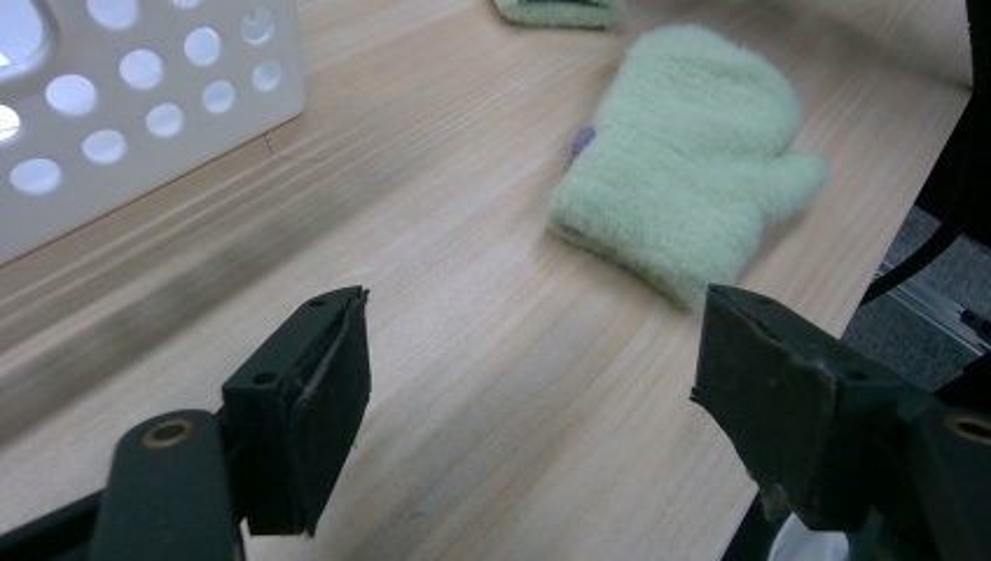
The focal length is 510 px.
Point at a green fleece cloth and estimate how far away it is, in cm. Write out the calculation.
Location: (685, 176)
Opposite edges: (599, 112), (783, 218)
Size in pixels = √((783 − 599)² + (218 − 112)²) = 212 px
Physical size ≈ 6.8 cm
Depth = focal length × physical size / size in pixels = 510 × 6.8 / 212 = 16.4 cm
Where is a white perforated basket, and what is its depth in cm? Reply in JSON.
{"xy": [153, 80], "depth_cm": 11.8}
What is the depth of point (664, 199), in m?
0.148
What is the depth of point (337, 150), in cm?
16.3
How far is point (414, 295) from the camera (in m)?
0.141
